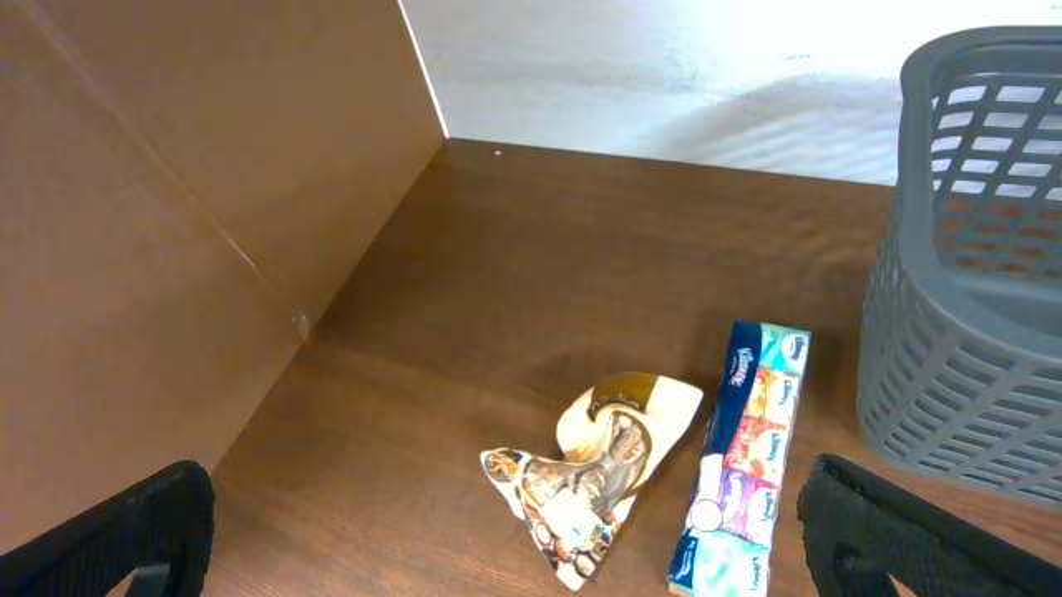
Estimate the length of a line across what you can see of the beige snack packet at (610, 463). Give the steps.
True span ≈ 19.9 cm
Endpoints: (526, 523), (699, 402)
Span in pixels = √((699 - 526)² + (523 - 402)²) = 211 px
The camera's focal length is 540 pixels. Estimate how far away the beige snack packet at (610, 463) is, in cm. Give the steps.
Depth = focal length · true span / span in pixels = 540 · 19.9 / 211 = 50.9 cm
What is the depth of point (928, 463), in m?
0.45
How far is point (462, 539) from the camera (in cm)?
52.7
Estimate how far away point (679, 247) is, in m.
0.69
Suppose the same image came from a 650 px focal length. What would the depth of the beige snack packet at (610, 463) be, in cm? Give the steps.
Depth = focal length · true span / span in pixels = 650 · 19.9 / 211 = 61.3 cm
